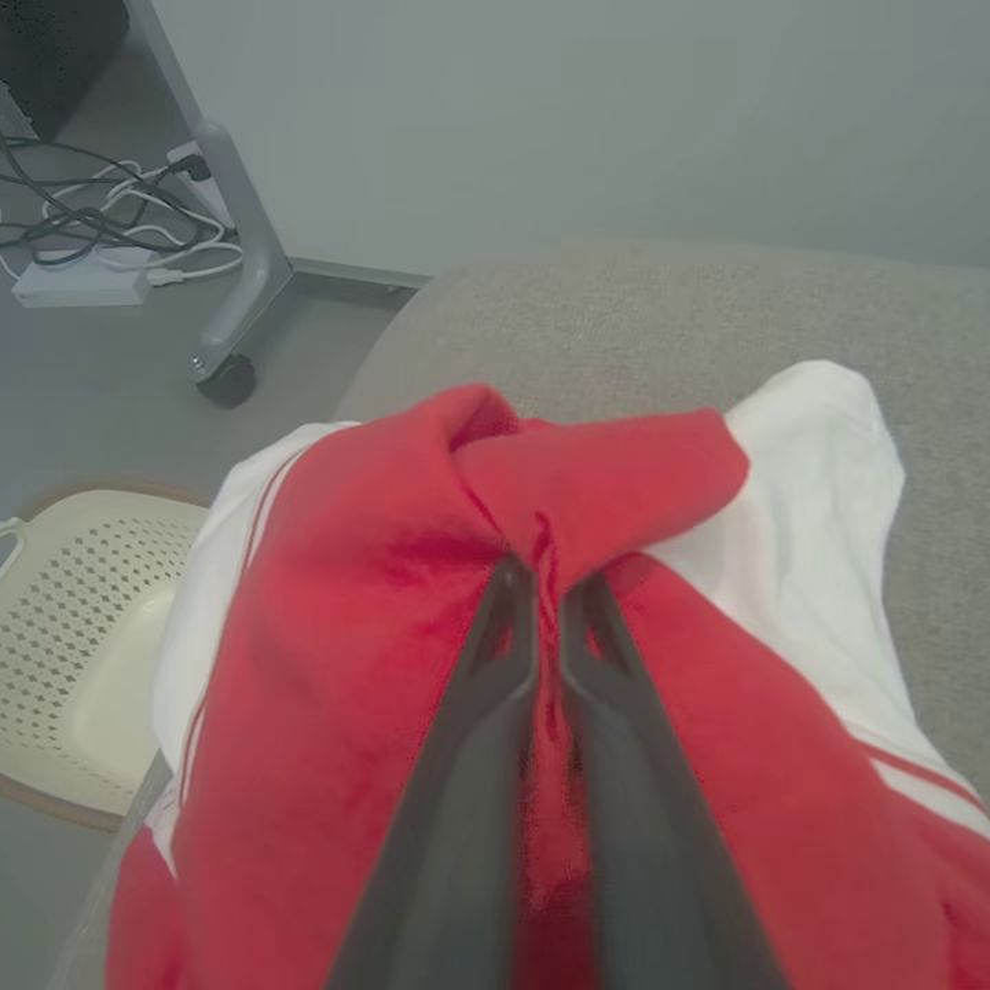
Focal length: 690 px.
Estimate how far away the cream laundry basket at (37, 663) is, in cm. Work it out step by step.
Physical size: about 23.8 cm
Endpoints: (10, 796), (75, 487)
Apparent size = sqrt((75 - 10)^2 + (796 - 487)^2) = 316 px
Depth = focal length * physical size / apparent size = 690 * 23.8 / 316 = 52.0 cm
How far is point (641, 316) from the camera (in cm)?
31.8
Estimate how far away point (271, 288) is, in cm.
81.1
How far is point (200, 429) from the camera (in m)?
0.774
